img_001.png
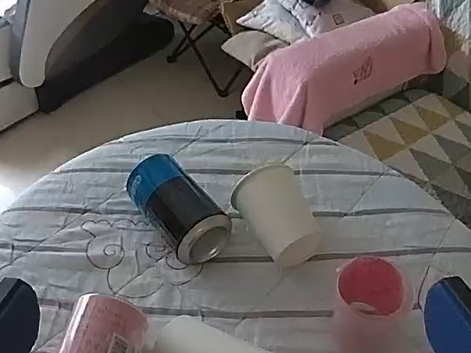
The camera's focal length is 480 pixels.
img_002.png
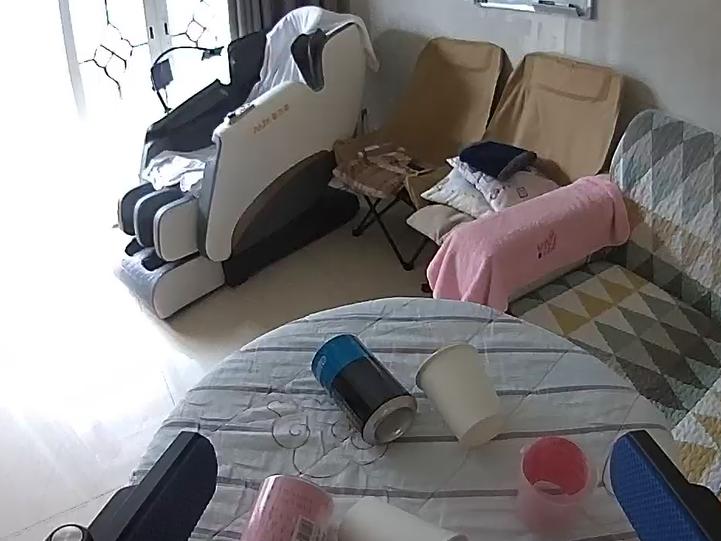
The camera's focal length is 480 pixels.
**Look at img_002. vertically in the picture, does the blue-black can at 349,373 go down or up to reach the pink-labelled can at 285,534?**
down

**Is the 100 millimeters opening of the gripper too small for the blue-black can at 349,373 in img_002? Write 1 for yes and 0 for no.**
0

